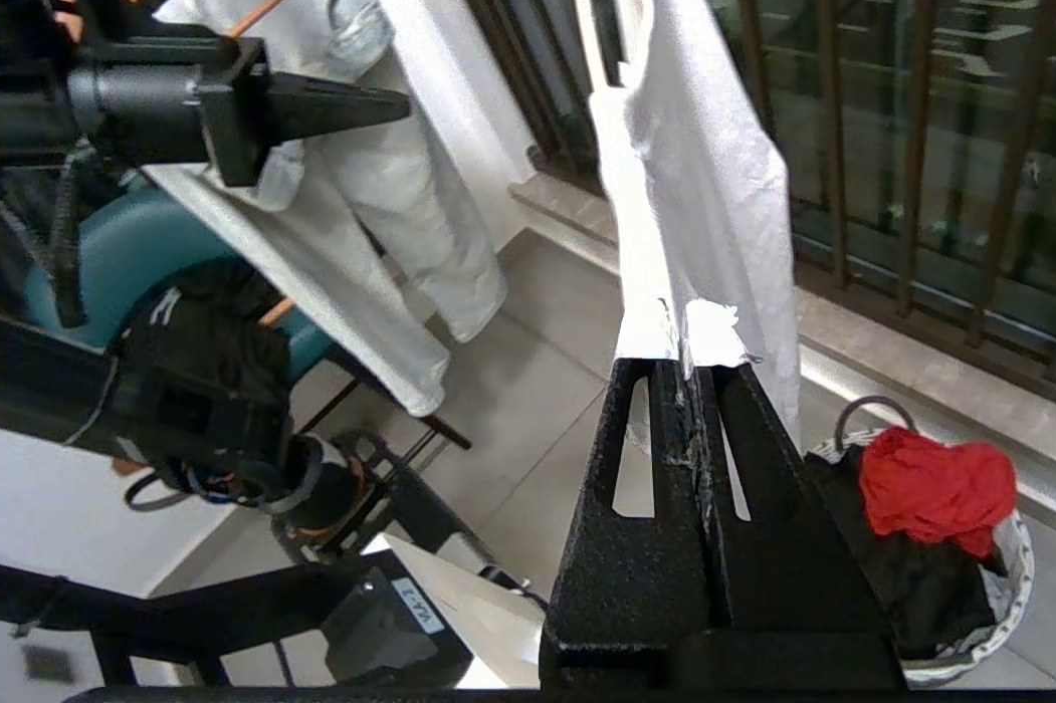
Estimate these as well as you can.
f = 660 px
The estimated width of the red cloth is 13.9 cm.
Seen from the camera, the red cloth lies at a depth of 91.5 cm.
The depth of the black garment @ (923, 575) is 90.1 cm.
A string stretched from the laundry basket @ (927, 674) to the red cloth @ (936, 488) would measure 24.3 cm.
